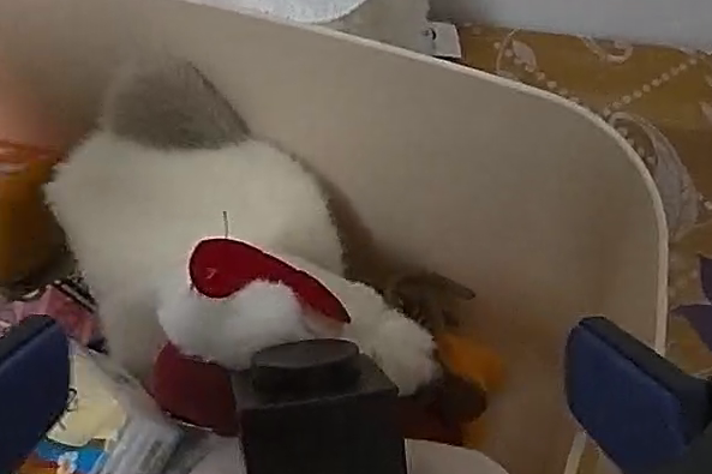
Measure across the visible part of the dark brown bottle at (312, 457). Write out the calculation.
Physical span ≈ 3.2 cm
Edges: (244, 465), (405, 448)
Apparent span = √((405 − 244)² + (465 − 448)²) = 162 px
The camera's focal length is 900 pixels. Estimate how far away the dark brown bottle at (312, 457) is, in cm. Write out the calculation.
Distance from the camera = focal length × physical span ÷ apparent span = 900 × 3.2 ÷ 162 = 17.8 cm
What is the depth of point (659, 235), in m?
0.193
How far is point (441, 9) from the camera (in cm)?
41.6
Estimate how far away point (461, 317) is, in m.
0.289
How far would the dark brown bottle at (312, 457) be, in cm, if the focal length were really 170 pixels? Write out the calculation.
Distance from the camera = focal length × physical span ÷ apparent span = 170 × 3.2 ÷ 162 = 3.4 cm
